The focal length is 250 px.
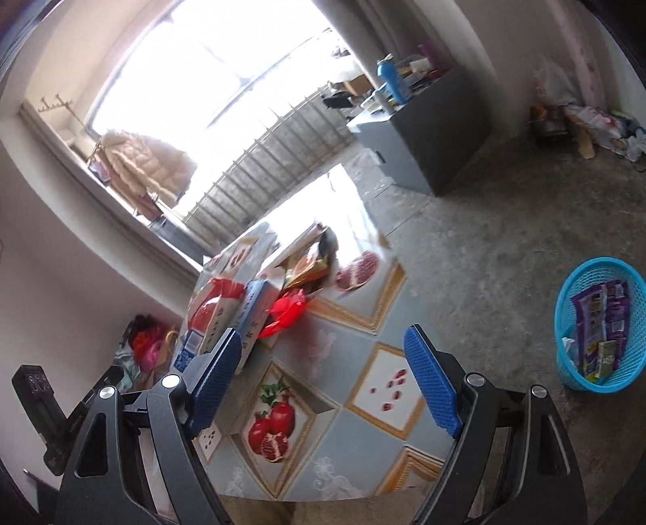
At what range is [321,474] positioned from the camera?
0.537 ft

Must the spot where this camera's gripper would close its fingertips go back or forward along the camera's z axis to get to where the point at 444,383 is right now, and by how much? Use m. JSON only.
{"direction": "back", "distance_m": 0.053}

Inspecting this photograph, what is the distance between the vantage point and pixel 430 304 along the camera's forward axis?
761mm

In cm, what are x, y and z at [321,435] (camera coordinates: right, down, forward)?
(0.0, 15.6, 19.3)

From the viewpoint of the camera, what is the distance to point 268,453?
0.213 meters

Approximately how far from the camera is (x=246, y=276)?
53.5 cm

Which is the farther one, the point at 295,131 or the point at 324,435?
the point at 295,131

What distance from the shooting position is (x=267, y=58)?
1.613 m

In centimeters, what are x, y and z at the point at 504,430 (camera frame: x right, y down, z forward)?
(43.9, 39.3, 37.8)

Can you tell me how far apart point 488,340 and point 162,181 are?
2.390 meters

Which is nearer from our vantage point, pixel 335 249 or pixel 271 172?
pixel 335 249

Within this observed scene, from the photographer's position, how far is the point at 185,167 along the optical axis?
1872 millimetres

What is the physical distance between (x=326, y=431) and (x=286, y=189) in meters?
2.575

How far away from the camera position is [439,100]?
2.624 ft

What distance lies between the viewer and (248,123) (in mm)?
2027

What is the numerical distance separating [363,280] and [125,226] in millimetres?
1693

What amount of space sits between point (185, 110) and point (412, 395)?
266.1cm

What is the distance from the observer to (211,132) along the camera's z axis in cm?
200.8

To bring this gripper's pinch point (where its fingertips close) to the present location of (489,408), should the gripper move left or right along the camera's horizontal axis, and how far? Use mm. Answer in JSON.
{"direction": "right", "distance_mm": 54}

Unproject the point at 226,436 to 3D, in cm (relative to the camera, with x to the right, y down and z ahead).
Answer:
(-13.5, 24.1, 27.4)

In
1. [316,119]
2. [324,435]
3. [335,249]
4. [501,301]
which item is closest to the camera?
[324,435]

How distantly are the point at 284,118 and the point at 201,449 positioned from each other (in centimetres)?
244.7

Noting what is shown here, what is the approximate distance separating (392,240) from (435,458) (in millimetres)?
1004

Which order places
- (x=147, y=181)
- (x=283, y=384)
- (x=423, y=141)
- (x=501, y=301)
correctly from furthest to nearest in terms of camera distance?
(x=147, y=181) > (x=423, y=141) > (x=501, y=301) > (x=283, y=384)

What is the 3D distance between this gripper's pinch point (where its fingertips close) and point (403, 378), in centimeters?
10.4

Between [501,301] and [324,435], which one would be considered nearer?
[324,435]

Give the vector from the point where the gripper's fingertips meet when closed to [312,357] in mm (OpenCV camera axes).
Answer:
(-11, 65, 138)
